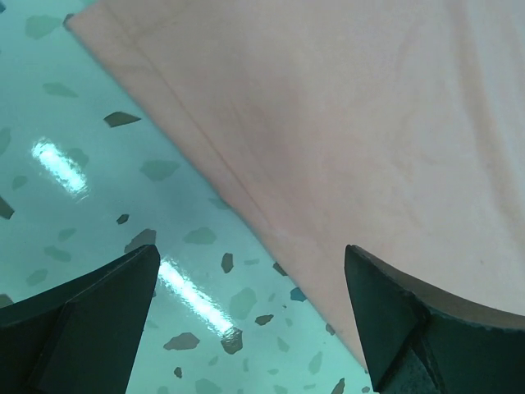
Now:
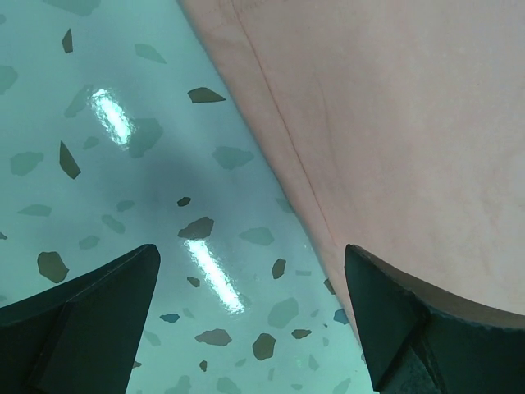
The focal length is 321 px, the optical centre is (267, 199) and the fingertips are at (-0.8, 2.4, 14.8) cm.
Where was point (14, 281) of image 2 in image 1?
out of view
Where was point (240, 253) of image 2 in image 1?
[188, 256]
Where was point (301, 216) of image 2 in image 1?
[236, 209]
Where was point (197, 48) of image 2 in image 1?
[104, 77]
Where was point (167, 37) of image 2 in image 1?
[73, 72]
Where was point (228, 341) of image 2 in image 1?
[196, 343]
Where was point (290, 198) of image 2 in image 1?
[222, 195]
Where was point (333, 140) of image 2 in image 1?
[248, 136]
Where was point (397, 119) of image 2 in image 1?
[301, 106]
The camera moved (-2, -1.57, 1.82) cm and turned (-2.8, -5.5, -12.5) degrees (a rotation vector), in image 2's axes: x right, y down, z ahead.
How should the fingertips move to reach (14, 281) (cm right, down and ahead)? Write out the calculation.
Same point in image 1: out of view, so can't triangulate
Depth ≈ 16.9 cm
Right of the camera ≈ -13.6 cm
Down from the camera ≈ 4.4 cm
From the fingertips = (right, down, depth) - fingertips = (-13.6, 4.4, 16.9) - (-0.8, 2.4, 14.8) = (-12.8, 2.0, 2.1) cm
Between the fingers? no
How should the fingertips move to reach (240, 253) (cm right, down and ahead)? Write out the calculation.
Same point in image 1: (188, 256)
Lens distortion: small
With the camera's turn undone = (188, 256) rotated by (2.8, 5.5, 12.5) degrees = (212, 224)
Shift in y = 224 - 253 = -29 px
Pixels from centre = 224 - 199 = 25 px
Depth = (focal length × move down - pixels from centre × move ahead) / shift = (321 × (-1.57) - 25 × 1.82) / (-29) = (-503.97 - 45.5) / (-29) = -549.47 / (-29) = 18.9 cm
Right of the camera = (x - centre x) × depth / focal length = (240 - 267) × 18.9 / 321 = -1.6 cm
Down from the camera = (y - centre y) × depth / focal length = (253 - 199) × 18.9 / 321 = 3.2 cm
From the fingertips = (right, down, depth) - fingertips = (-1.6, 3.2, 18.9) - (-0.8, 2.4, 14.8) = (-0.8, 0.8, 4.1) cm
Between the fingers? no
